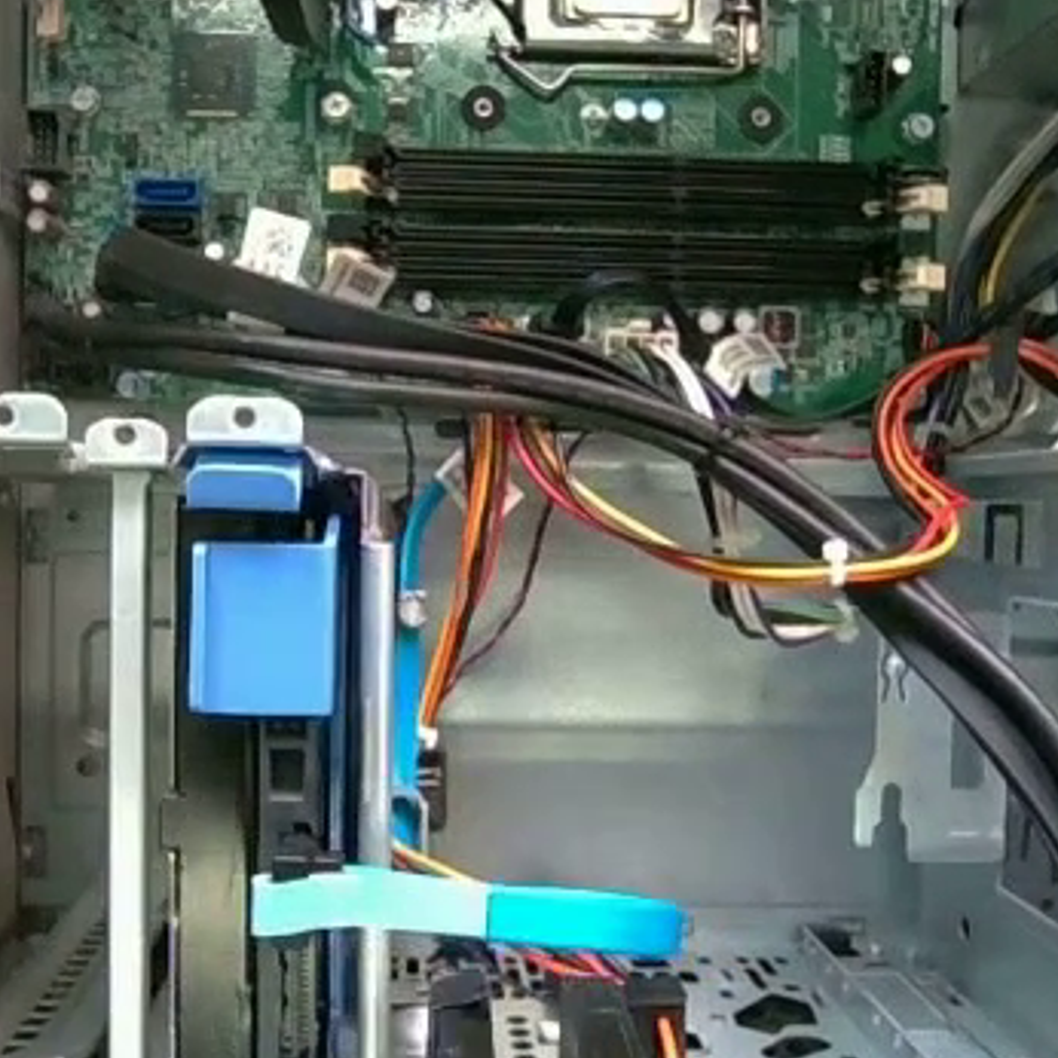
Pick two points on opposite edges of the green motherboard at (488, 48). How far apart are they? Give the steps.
True span ~ 24.7 cm
Endpoints: (29, 48), (943, 48)
Span in the image = 943 - 29 = 914 px
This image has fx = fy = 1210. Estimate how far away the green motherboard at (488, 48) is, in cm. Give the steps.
Depth = focal length * true span / span in the image = 1210 * 24.7 / 914 = 32.7 cm
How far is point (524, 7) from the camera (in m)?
0.32
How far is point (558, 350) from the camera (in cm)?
27.1
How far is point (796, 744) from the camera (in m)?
0.35
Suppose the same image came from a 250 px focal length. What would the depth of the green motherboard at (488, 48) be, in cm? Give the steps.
Depth = focal length * true span / span in the image = 250 * 24.7 / 914 = 6.8 cm
